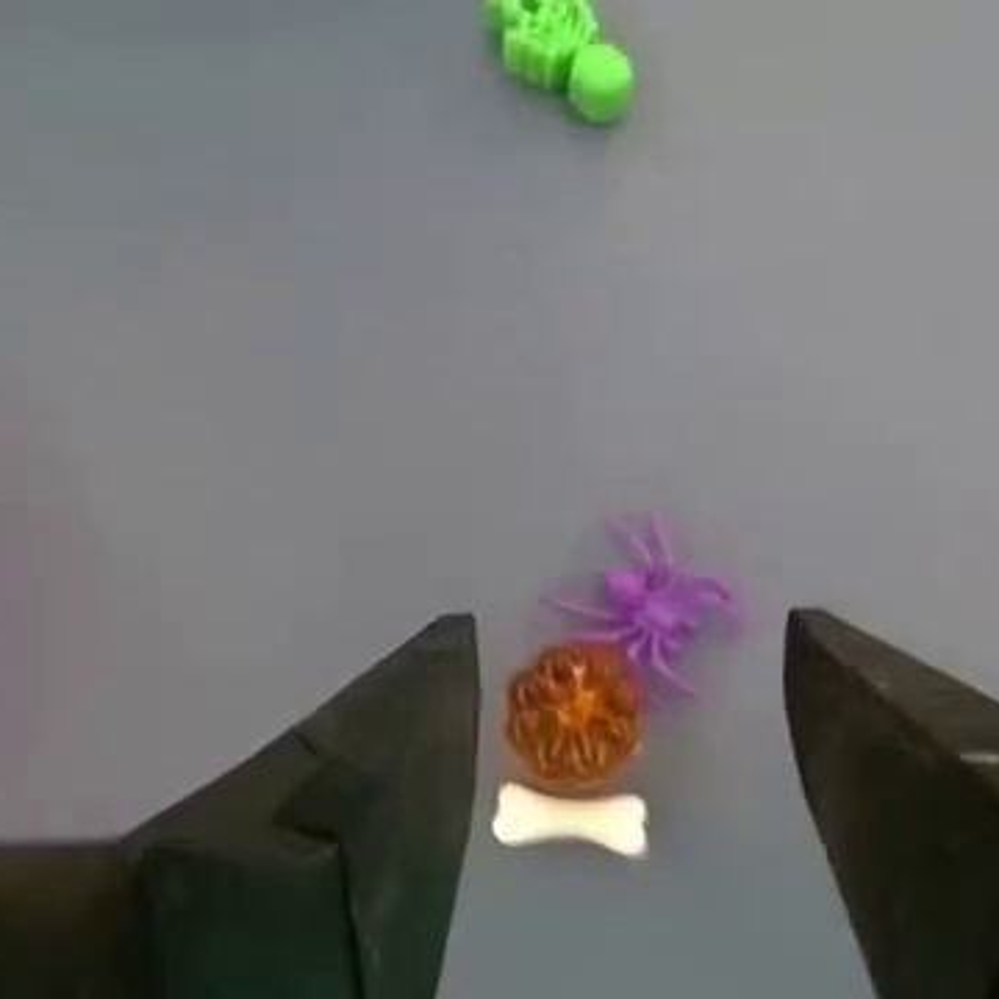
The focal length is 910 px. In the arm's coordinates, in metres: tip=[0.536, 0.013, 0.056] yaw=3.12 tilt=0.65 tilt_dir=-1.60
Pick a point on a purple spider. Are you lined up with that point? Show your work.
Purple spider: at (650, 614)
Spot straight below the gripper: (616, 683)
Offset right in the picture ≈ 0.007 m
Offset up in the picture ≈ 0.013 m
Picture right, in the arm's axes = (cos(yaw), sin(yaw)) = (cos(3.12), sin(3.12)) = (-1.000, 0.022)
Picture up, in the arm's axes = (-sin(yaw), cos(yaw)) = (-0.022, -1.000)
Move = offset right × picture right + offset up × picture up = 0.007 × (-1.000, 0.022) + 0.013 × (-0.022, -1.000) = (-0.007, -0.013) m
Target = tip + move = (0.536, 0.013) + (-0.007, -0.013) = (0.529, 0.000) m
Length of the move = √((-0.007)² + (-0.013)²) = 0.015 m
Lined up (within 0.02 m)? 0.015 < 0.02, so yes
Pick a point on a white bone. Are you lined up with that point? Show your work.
White bone: at (534, 820)
Spot straight below the gripper: (616, 683)
Offset right in the picture ≈ -0.014 m
Offset up in the picture ≈ -0.022 m
Picture right, in the arm's axes = (cos(yaw), sin(yaw)) = (cos(3.12), sin(3.12)) = (-1.000, 0.022)
Picture up, in the arm's axes = (-sin(yaw), cos(yaw)) = (-0.022, -1.000)
Move = offset right × picture right + offset up × picture up = -0.014 × (-1.000, 0.022) + (-0.022) × (-0.022, -1.000) = (0.014, 0.022) m
Target = tip + move = (0.536, 0.013) + (0.014, 0.022) = (0.550, 0.035) m
Length of the move = √(0.014² + 0.022²) = 0.026 m
Lined up (within 0.02 m)? 0.026 ≥ 0.02, so no
